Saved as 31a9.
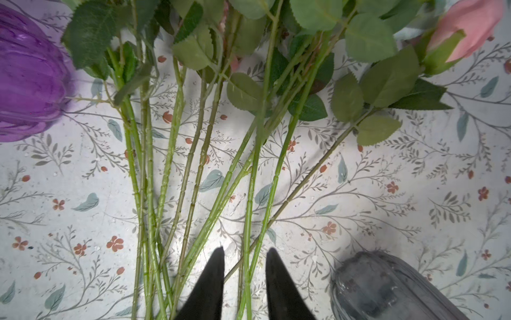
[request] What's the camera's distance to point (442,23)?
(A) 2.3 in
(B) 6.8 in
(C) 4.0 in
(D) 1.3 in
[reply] B
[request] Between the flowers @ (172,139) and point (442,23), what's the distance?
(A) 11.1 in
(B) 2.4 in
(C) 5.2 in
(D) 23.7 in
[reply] A
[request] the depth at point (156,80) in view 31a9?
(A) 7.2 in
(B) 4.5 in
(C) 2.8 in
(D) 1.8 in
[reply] A
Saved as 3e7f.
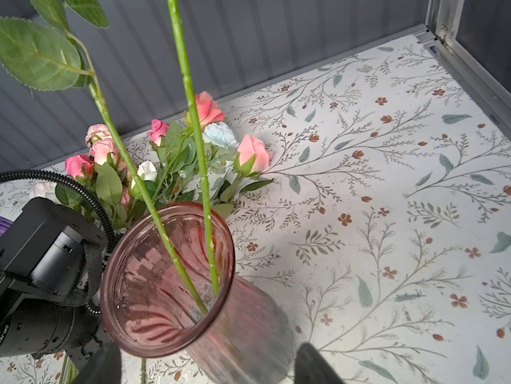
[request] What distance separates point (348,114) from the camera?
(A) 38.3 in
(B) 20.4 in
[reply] B
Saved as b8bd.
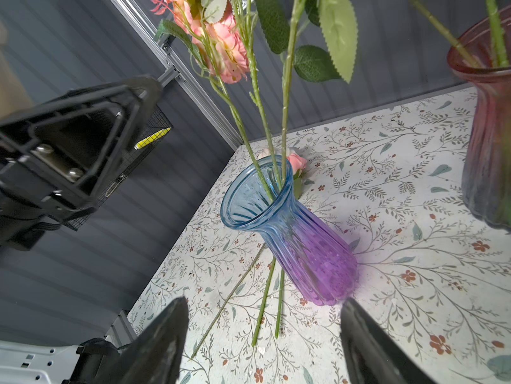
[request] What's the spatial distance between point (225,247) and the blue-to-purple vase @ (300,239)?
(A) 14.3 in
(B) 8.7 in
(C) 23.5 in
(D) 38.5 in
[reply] A
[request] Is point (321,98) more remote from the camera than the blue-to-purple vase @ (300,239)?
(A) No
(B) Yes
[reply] B
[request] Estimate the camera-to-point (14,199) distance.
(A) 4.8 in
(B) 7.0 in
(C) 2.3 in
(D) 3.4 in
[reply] B
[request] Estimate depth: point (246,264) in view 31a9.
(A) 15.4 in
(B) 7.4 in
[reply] B
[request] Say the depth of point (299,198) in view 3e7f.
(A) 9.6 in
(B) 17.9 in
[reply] B
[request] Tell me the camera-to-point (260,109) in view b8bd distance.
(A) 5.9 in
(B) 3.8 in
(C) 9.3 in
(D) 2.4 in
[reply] C
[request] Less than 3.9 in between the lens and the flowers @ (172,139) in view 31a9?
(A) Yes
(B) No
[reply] B
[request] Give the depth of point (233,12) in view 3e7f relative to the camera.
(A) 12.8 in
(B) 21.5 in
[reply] B
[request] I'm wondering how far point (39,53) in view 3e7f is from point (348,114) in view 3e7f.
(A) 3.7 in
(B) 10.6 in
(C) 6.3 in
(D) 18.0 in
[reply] D
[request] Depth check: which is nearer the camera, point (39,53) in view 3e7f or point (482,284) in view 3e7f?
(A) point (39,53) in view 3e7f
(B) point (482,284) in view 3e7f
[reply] A
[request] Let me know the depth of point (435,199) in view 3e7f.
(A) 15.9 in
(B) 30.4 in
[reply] A
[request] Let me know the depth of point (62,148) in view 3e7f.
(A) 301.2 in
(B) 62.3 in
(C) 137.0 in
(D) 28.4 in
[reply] D
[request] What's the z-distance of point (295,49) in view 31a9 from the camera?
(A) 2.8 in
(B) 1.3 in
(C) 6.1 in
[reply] C
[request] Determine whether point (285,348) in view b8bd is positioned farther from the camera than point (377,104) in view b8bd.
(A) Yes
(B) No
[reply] B
